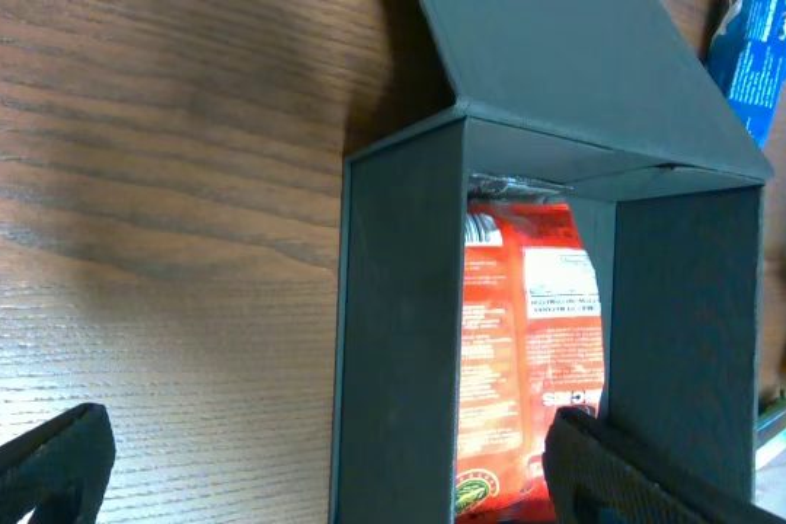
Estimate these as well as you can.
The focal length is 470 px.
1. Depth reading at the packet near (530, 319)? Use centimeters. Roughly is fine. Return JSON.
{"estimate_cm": 21}
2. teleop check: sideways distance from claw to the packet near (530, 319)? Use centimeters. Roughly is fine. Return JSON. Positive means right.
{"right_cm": 9}
